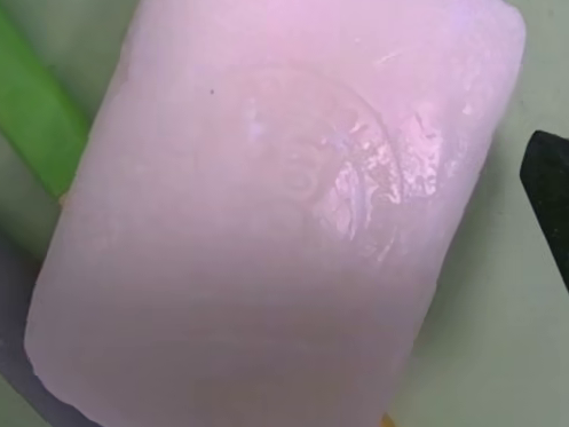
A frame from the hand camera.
[request] How far off is the spot at pixel (368,45) from whoever took this picture?
[reply] Relative to the camera, the spot at pixel (368,45) sits at a depth of 105 mm.
[request] Guess how far the spot at pixel (384,61) is from the lens.
[reply] The camera sees the spot at pixel (384,61) at a depth of 105 mm.
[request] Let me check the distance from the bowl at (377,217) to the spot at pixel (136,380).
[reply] I don't see any bowl in this image.
[request] Find the soap bar. Give the pixel, then the depth in mm.
[reply] (268,190), 106 mm
